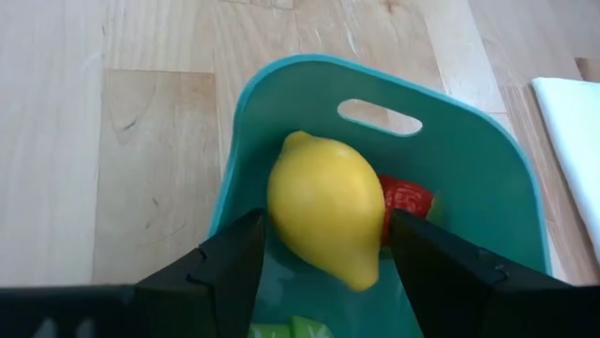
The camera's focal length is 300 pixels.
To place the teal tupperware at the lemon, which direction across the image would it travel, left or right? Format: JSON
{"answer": "left"}

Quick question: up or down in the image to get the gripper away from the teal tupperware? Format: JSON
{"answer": "down"}

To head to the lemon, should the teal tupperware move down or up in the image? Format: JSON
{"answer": "down"}

